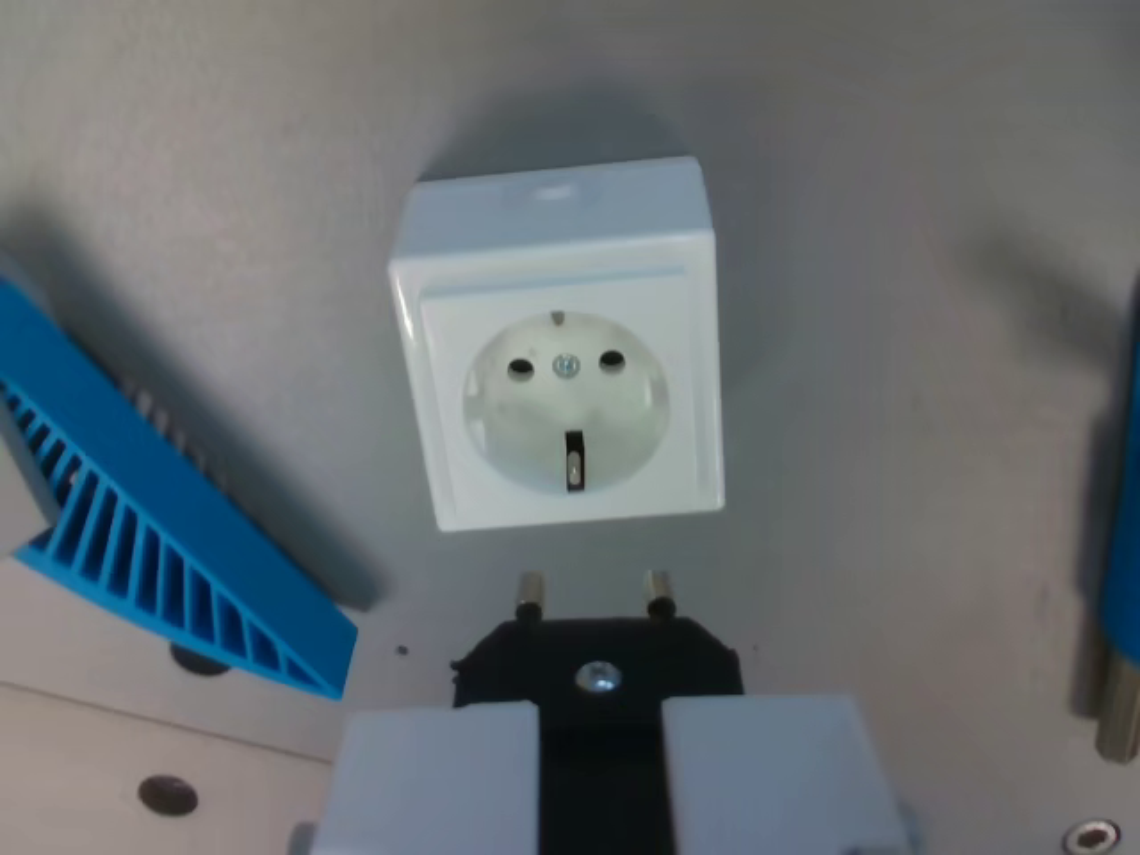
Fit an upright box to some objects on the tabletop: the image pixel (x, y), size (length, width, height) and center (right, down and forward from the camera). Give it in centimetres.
white power socket: [560, 326], [6.0, 5.7, 5.3], [-0.1, -1.9, 22.1] cm

